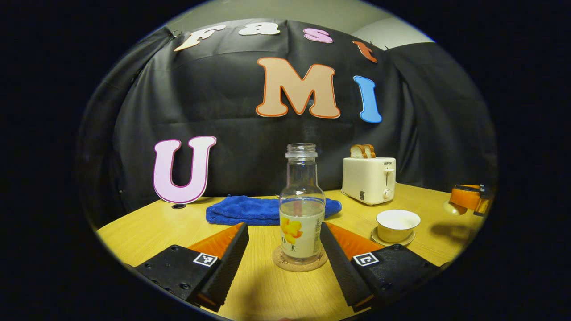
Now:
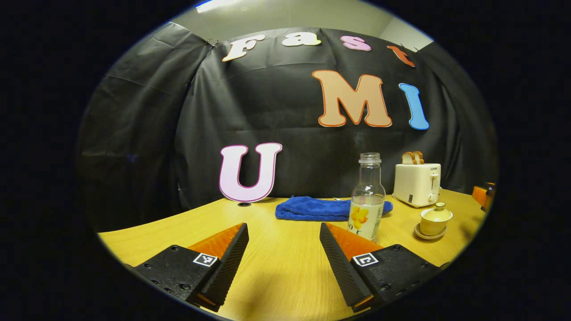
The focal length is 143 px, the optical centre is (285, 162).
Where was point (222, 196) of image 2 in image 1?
[157, 197]
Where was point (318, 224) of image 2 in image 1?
[256, 228]
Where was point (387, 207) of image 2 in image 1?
[334, 208]
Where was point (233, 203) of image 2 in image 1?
[168, 204]
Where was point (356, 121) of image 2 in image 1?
[299, 111]
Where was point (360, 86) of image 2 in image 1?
[308, 75]
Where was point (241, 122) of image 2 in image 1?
[176, 114]
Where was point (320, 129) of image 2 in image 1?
[258, 119]
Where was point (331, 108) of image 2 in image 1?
[271, 97]
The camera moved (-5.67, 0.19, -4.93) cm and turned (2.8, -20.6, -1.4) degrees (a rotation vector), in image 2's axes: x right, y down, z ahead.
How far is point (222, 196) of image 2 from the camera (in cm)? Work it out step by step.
In image 1: (157, 197)
Lens distortion: too large to triangulate
Estimated depth ≈ 61.4 cm
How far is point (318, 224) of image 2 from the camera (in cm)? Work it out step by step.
In image 1: (256, 228)
Lens distortion: too large to triangulate
Estimated depth ≈ 32.3 cm
